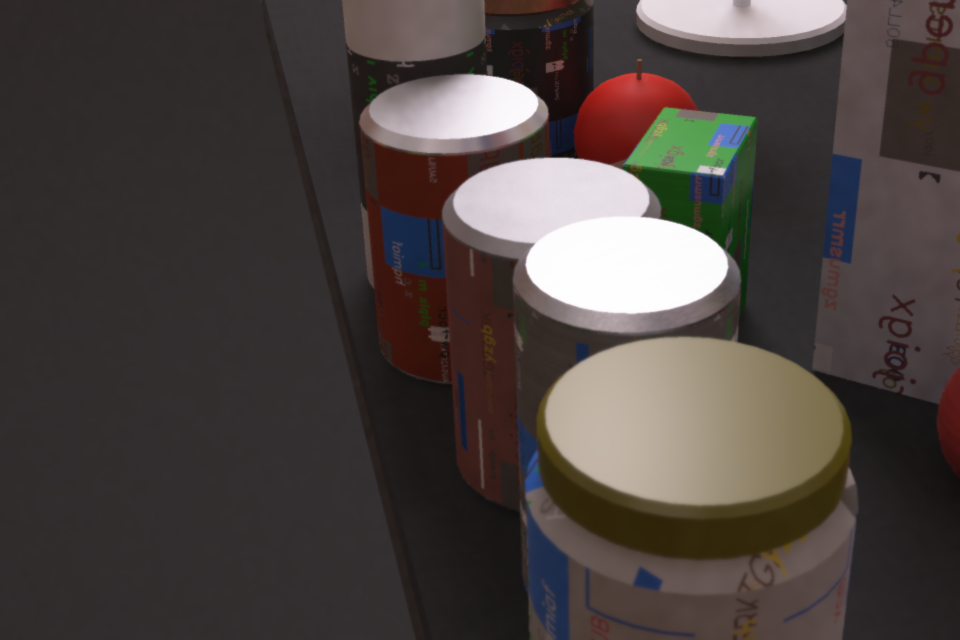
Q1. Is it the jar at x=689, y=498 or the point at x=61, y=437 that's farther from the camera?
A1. point at x=61, y=437

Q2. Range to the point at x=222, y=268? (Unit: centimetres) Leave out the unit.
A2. 247.2

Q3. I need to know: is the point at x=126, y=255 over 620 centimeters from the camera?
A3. No

